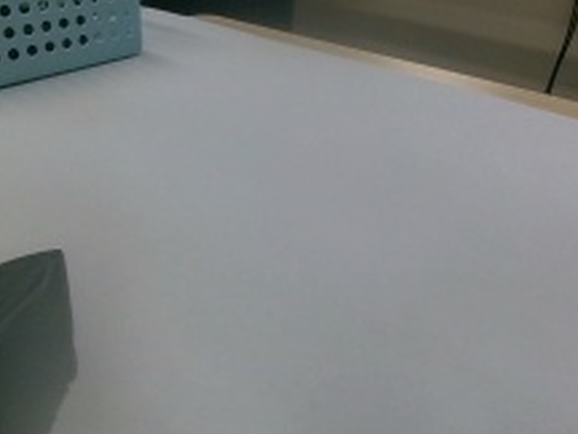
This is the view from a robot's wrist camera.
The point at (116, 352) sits 21 centimetres from the camera.
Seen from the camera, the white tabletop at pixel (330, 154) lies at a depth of 36 centimetres.
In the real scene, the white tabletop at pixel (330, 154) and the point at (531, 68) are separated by 131 centimetres, point to point.
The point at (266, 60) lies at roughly 52 centimetres from the camera.
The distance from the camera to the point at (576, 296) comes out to 24 centimetres.
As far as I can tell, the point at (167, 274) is 25 centimetres from the camera.
